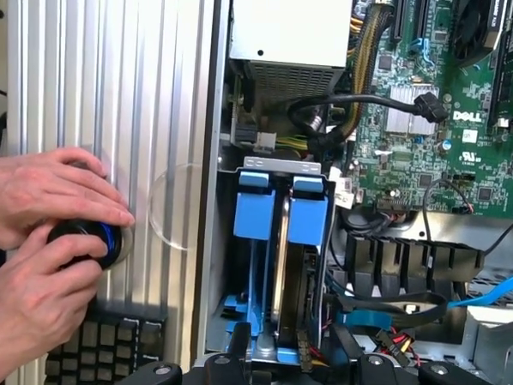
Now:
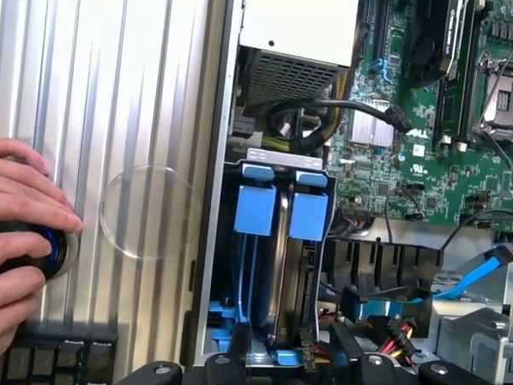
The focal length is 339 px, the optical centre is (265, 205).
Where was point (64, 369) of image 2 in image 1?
[123, 342]
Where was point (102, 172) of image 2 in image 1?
[149, 172]
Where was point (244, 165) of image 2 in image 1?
[241, 173]
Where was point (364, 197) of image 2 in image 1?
[403, 190]
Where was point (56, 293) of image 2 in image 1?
[117, 277]
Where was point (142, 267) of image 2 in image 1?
[187, 257]
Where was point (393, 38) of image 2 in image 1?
[438, 10]
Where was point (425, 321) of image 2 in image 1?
[458, 327]
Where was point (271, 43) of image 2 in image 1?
[260, 52]
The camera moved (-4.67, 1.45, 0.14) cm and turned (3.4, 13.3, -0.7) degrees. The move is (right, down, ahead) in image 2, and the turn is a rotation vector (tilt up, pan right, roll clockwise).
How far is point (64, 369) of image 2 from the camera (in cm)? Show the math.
Same point in image 1: (123, 342)
Lens distortion: small
Corrected for the turn = (123, 342) rotated by (-3.4, -13.3, 0.7) degrees = (10, 385)
Disparity in x = 10 − 64 = -54 px
Pixels from centre = 10 − 265 = -255 px
Depth = (focal length × move right − pixels from centre × move ahead) ÷ disparity = (339 × (-4.67) − (-255) × 0.14) ÷ (-54) = (-1583.13 − (-35.7)) ÷ (-54) = -1547.43 ÷ (-54) = 28.7 cm
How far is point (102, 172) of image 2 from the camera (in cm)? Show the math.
Same point in image 1: (149, 172)
Lens distortion: small
Corrected for the turn = (149, 172) rotated by (-3.4, -13.3, 0.7) degrees = (53, 188)
Disparity in x = 53 − 102 = -49 px
Pixels from centre = 53 − 265 = -212 px
Depth = (focal length × move right − pixels from centre × move ahead) ÷ disparity = (339 × (-4.67) − (-212) × 0.14) ÷ (-49) = (-1583.13 − (-29.68)) ÷ (-49) = -1553.45 ÷ (-49) = 31.7 cm
